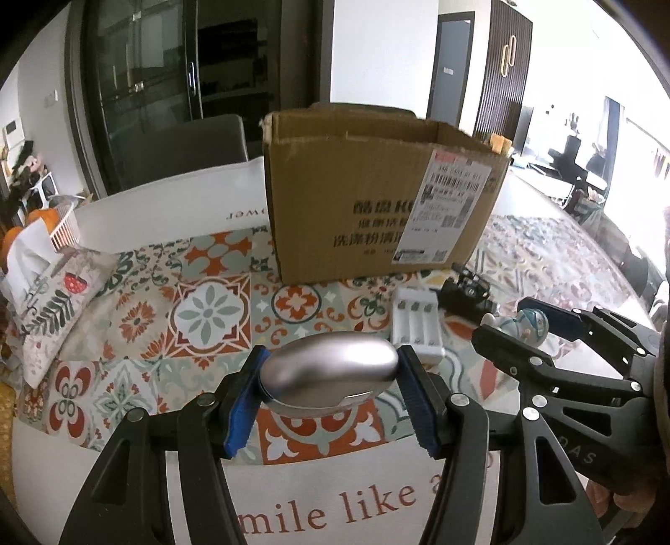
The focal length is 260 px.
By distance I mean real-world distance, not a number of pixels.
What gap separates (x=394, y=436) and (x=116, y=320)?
317 millimetres

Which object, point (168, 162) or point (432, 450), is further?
point (168, 162)

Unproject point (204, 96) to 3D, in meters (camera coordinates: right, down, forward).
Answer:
(-1.488, -2.211, 2.137)

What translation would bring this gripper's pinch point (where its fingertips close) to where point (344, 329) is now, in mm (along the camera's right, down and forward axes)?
(11, 7, 107)

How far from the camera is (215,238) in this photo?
0.328 m

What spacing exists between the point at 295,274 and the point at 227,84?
3.205 metres

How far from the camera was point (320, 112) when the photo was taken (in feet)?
0.864

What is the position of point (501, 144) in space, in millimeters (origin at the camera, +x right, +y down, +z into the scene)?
(1679, -1391, 1854)

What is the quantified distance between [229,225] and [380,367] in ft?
1.072

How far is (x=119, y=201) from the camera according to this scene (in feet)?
1.423

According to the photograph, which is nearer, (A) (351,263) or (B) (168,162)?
(A) (351,263)

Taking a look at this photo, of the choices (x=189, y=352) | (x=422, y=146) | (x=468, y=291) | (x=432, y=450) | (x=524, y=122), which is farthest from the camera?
(x=524, y=122)

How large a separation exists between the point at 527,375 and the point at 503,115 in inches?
127.03

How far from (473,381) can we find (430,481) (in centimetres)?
9.9

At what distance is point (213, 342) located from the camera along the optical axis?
0.720 feet

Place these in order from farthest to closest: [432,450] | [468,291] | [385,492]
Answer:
[468,291]
[385,492]
[432,450]

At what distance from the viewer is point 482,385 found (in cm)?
19.6

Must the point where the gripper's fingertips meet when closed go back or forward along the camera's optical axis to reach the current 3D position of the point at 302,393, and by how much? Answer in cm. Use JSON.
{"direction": "back", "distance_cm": 4.7}

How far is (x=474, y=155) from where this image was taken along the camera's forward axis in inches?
7.24

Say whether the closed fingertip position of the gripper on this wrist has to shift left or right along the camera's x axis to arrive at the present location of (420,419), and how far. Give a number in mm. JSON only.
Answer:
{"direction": "right", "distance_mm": 31}

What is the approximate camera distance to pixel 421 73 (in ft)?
3.434

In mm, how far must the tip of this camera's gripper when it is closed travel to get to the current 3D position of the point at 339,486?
109

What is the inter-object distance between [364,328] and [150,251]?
318 mm

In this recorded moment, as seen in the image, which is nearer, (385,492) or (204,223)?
(385,492)

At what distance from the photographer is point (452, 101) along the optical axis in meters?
2.664

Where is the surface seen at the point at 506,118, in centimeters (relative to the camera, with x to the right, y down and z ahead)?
(196.1, -187.8, 194.4)

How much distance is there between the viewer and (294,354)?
88 mm
